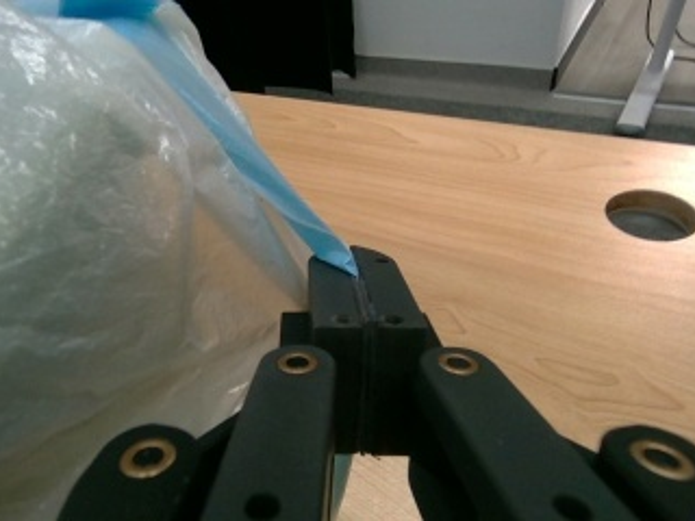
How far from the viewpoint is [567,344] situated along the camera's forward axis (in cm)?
25.3

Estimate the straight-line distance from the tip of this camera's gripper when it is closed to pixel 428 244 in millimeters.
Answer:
213

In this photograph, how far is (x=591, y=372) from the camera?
0.241m

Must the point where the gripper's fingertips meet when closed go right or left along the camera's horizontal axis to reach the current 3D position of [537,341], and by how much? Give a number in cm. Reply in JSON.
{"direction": "right", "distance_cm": 10.0}

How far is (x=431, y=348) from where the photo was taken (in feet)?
0.274

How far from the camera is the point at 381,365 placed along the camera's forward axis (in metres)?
0.080

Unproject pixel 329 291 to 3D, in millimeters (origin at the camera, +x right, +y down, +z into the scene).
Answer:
(-4, 6, 94)

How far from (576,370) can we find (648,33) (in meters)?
2.033

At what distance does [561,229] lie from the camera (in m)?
0.312

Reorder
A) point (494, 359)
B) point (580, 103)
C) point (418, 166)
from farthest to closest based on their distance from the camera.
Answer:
point (580, 103) > point (418, 166) > point (494, 359)

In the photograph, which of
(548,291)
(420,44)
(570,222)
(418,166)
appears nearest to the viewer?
(548,291)

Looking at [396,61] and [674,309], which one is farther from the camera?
[396,61]

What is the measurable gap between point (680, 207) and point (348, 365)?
0.319 m

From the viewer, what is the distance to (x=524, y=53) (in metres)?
1.608

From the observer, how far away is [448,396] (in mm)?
65

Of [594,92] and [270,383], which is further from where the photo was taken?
[594,92]

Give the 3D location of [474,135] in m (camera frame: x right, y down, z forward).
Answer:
(0.104, -0.104, 0.402)

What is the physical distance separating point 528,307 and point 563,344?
0.028 metres

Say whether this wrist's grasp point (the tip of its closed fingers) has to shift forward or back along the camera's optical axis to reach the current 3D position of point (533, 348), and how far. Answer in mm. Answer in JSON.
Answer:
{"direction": "forward", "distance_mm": 141}

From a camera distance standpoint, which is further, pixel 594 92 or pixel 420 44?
pixel 420 44

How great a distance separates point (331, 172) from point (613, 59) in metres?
1.735

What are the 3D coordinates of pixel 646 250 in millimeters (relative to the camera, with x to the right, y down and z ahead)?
(174, -6, 291)

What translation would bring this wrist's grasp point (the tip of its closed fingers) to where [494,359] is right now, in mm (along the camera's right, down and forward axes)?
(76, 45, 139)

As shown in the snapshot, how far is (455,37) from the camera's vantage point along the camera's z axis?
5.517 ft

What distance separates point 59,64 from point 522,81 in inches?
70.52

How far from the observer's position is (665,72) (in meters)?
1.545

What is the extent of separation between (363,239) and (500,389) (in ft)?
0.865
